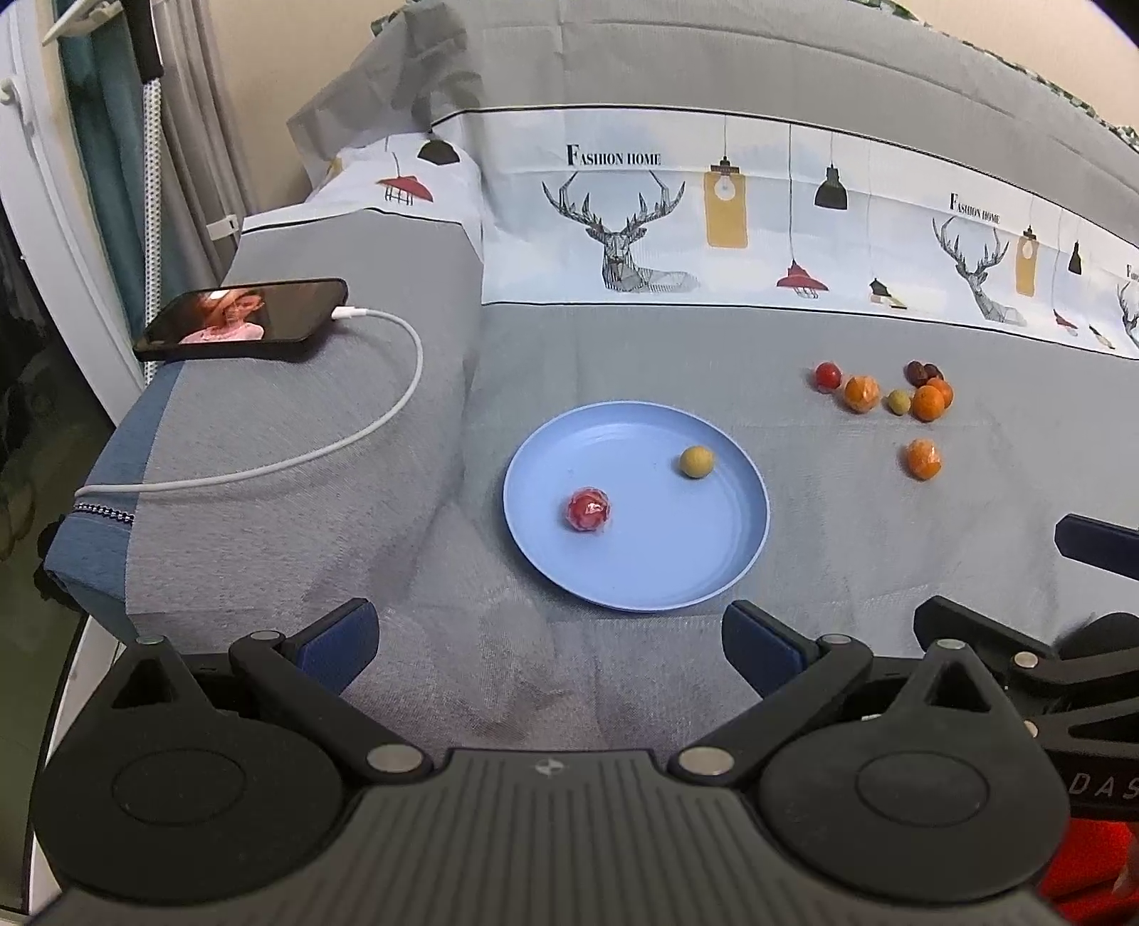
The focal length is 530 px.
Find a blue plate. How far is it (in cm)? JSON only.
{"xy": [678, 538], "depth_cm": 38.7}
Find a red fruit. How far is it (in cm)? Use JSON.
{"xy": [587, 509], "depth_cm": 37.8}
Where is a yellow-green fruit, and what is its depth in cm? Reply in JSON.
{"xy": [697, 461], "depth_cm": 41.4}
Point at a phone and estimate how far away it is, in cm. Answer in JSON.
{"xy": [250, 320], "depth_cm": 30.0}
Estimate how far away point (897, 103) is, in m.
0.514
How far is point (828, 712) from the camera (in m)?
0.071
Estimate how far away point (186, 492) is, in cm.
21.9
